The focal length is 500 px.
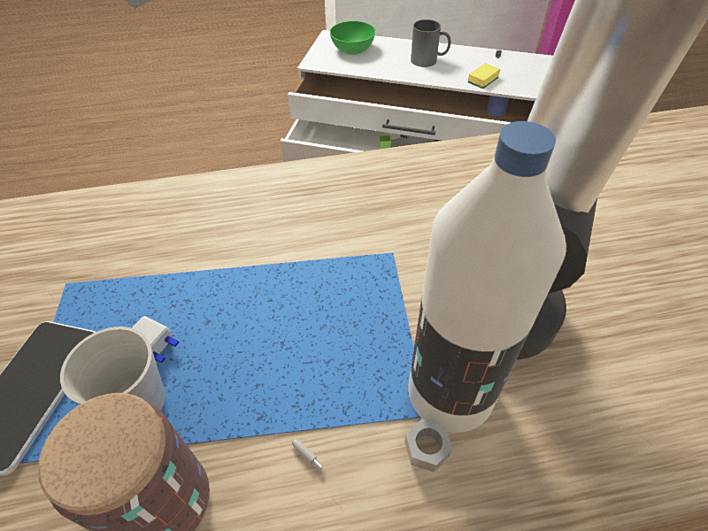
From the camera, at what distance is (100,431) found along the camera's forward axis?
35.0 centimetres

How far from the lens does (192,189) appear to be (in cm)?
72.1

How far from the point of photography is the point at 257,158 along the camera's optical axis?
205.7cm

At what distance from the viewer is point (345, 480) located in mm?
459

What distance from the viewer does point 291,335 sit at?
0.557 meters

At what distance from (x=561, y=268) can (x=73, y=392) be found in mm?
438

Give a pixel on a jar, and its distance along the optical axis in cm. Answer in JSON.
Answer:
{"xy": [122, 468], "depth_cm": 33.3}

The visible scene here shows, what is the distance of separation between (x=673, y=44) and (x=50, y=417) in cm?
60.5

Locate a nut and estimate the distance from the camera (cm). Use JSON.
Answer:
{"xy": [434, 433], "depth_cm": 47.3}

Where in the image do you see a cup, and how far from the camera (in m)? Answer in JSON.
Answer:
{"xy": [112, 367], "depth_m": 0.497}

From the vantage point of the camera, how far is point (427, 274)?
0.364 meters

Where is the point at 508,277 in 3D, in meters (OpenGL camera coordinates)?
(0.094, -0.007, -0.303)

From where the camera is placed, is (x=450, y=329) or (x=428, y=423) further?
(x=428, y=423)

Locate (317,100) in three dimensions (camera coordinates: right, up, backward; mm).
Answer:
(-109, 491, -1477)

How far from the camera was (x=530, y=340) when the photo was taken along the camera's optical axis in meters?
0.511

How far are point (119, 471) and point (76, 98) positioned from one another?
2529 millimetres

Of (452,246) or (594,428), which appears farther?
(594,428)

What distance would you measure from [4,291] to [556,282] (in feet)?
2.055

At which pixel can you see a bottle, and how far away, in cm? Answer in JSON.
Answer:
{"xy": [486, 280], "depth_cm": 30.7}

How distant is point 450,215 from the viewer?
1.053 ft

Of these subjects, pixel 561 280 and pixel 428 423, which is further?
pixel 428 423
